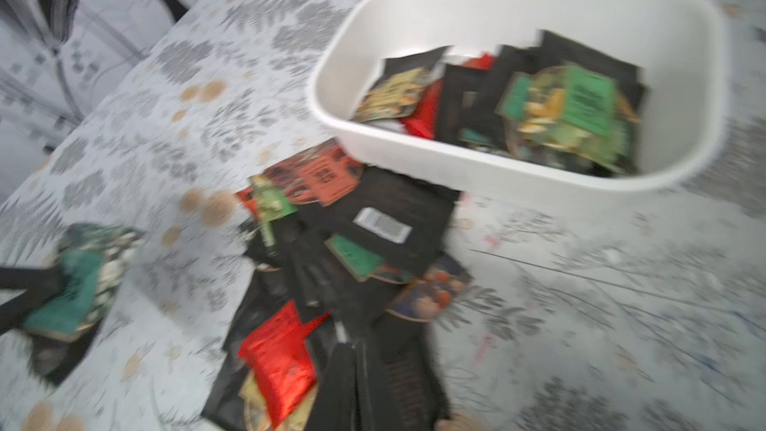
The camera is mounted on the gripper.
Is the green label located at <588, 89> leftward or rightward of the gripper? right
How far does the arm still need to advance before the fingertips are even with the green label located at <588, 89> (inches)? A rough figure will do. 6in
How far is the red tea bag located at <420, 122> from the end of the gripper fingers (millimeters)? 182mm
